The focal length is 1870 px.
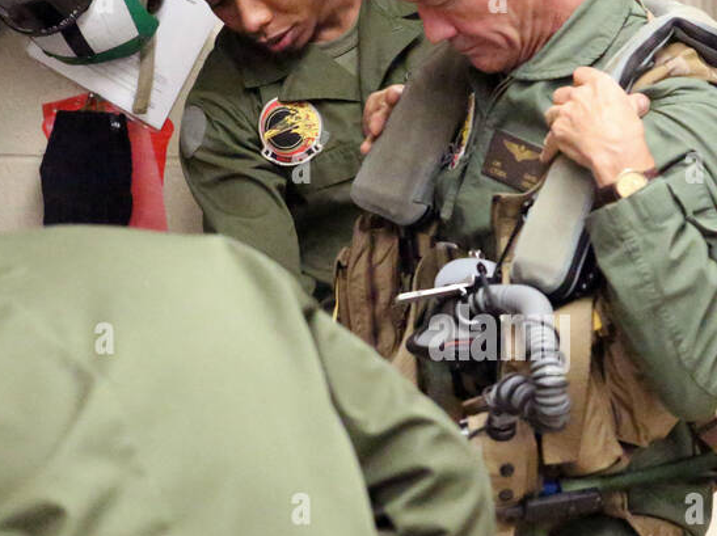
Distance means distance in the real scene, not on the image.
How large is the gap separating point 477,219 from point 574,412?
0.30 meters

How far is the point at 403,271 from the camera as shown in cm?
241

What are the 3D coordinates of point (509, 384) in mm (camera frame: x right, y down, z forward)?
(164, 127, 2025)

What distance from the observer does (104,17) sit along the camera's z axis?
329 centimetres

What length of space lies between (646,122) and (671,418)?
1.14 feet

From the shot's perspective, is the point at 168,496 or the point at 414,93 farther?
the point at 414,93

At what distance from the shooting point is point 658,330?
80.1 inches

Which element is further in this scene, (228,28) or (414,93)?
(228,28)

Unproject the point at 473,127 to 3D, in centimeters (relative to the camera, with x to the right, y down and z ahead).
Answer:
(14, -18, 235)

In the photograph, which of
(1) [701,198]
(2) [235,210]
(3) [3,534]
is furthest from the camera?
(2) [235,210]

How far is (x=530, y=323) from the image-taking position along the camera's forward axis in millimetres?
2039

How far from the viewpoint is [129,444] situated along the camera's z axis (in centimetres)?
141

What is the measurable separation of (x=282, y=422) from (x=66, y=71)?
2.09 metres

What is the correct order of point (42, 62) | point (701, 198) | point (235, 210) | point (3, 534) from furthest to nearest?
point (42, 62) → point (235, 210) → point (701, 198) → point (3, 534)

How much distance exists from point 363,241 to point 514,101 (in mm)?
297

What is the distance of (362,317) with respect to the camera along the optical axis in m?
2.43

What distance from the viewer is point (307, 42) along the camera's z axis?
2985 millimetres

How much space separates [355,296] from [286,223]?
520 mm

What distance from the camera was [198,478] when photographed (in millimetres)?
1430

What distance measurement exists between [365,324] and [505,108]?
1.13 feet

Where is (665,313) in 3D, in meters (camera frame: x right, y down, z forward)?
(0.34, 0.05, 2.03)

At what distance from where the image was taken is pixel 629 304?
80.0 inches

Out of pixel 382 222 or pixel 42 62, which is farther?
pixel 42 62
